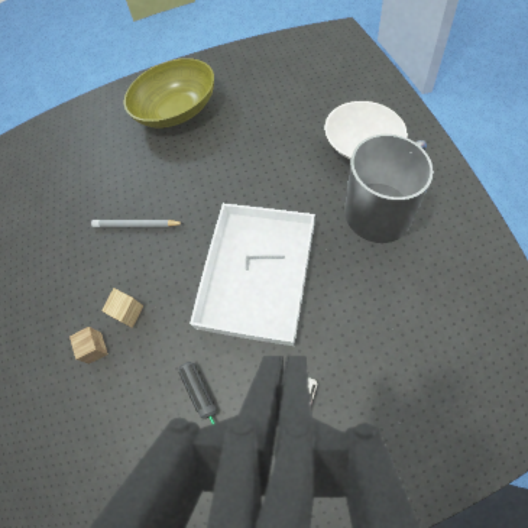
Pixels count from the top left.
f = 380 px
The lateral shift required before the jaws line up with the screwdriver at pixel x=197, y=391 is 4.4 inches left.
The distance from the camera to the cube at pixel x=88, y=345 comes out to 14.8 inches.
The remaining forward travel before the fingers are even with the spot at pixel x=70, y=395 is 8.9 inches.
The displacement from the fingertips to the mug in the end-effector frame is 4.2 inches right, 3.3 inches up and 14.5 inches forward.
